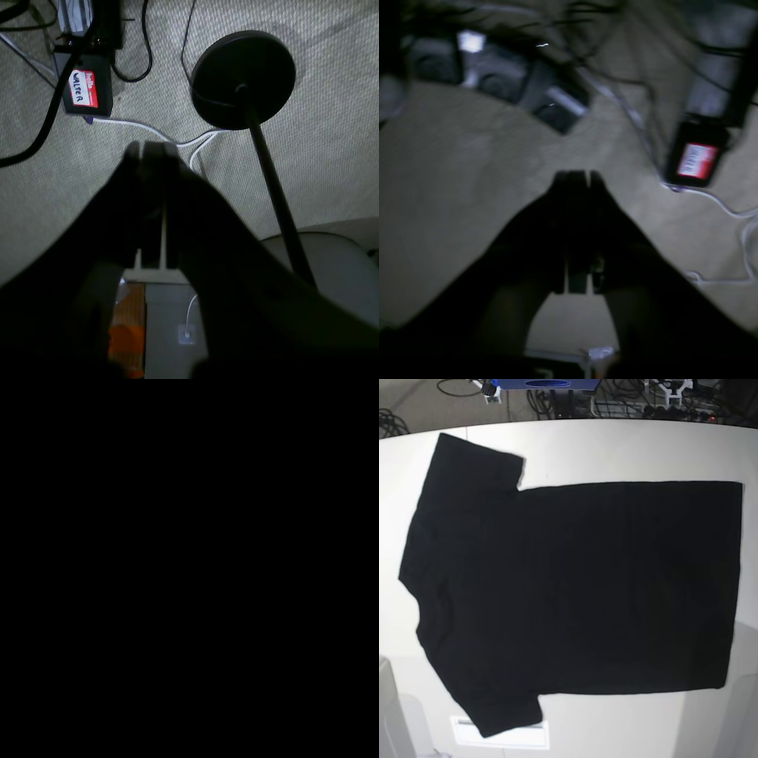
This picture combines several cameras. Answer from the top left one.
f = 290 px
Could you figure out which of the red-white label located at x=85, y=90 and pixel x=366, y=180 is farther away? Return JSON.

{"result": "pixel x=366, y=180"}

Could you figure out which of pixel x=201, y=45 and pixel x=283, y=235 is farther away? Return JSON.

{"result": "pixel x=201, y=45"}

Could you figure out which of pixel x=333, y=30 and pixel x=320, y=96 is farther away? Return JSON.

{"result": "pixel x=320, y=96"}

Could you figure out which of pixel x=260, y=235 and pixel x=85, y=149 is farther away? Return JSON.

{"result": "pixel x=260, y=235"}

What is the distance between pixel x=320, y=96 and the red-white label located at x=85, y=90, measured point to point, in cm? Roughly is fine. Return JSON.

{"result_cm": 50}

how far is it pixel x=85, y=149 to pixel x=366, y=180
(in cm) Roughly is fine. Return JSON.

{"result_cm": 82}

